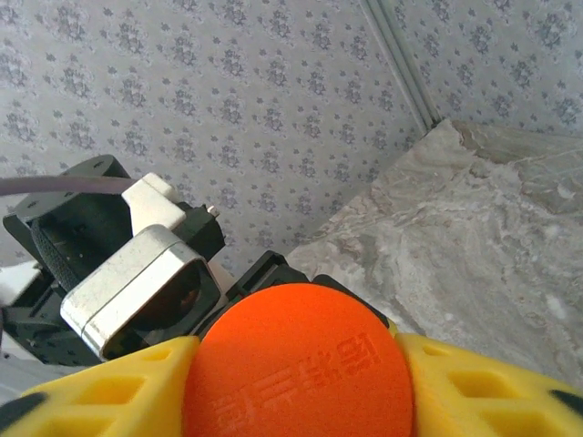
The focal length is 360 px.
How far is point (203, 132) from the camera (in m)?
0.678
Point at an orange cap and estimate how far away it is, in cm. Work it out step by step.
Pixel: (298, 361)
Edge pixels: (193, 360), (404, 360)
Size in the image = 404 - 193 = 211 px
Actual size ≈ 4.6 cm
Depth = focal length × actual size / size in the image = 360 × 4.6 / 211 = 7.8 cm
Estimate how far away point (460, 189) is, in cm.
59.9
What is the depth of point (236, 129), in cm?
69.8
